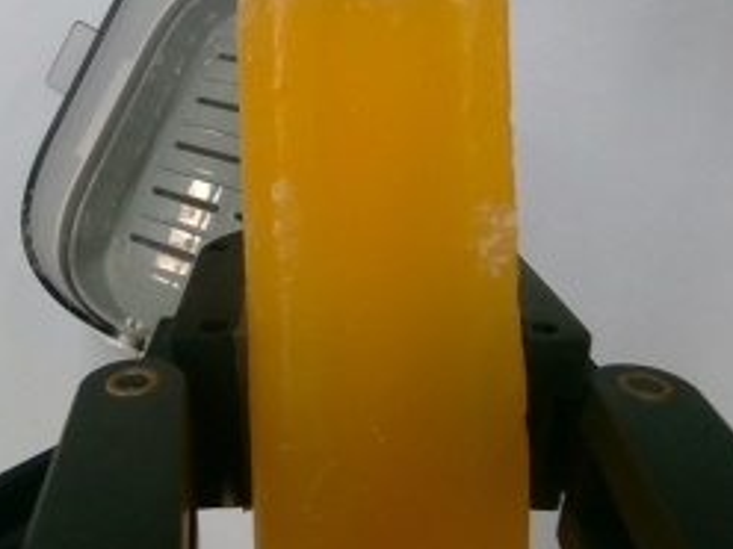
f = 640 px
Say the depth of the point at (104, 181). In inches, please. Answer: 6.7 in.
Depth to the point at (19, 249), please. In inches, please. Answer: 8.7 in.
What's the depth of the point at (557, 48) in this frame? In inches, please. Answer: 9.4 in.
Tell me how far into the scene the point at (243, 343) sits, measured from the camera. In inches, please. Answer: 3.2 in.
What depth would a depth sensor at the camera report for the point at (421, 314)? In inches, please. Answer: 3.0 in.
